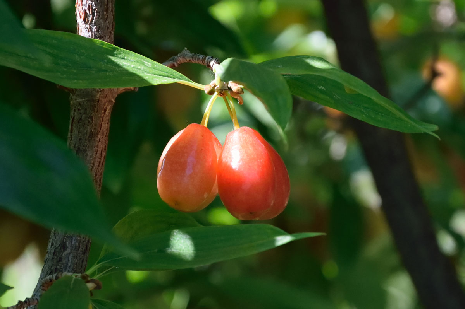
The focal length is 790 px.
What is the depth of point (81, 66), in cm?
13.7
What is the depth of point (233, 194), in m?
0.146
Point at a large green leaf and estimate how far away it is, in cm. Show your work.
Pixel: (201, 246)
Edges: (99, 261), (320, 233)
Apparent size = sqrt((320 - 99)^2 + (261 - 233)^2) = 223 px
Actual size: about 4.0 cm
Distance from the camera = focal length * actual size / apparent size = 790 * 4.0 / 223 = 14.2 cm
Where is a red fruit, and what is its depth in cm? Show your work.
Pixel: (252, 176)
Edges: (238, 128), (264, 218)
Apparent size = sqrt((264 - 238)^2 + (218 - 128)^2) = 94 px
Actual size: about 1.8 cm
Distance from the camera = focal length * actual size / apparent size = 790 * 1.8 / 94 = 15.1 cm
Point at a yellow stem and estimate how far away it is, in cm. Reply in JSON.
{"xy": [233, 111], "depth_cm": 16.1}
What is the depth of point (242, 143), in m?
0.150
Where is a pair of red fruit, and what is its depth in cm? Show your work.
Pixel: (223, 173)
Edges: (158, 162), (288, 185)
Apparent size = sqrt((288 - 158)^2 + (185 - 162)^2) = 132 px
Actual size: about 2.5 cm
Distance from the camera = focal length * actual size / apparent size = 790 * 2.5 / 132 = 15.0 cm
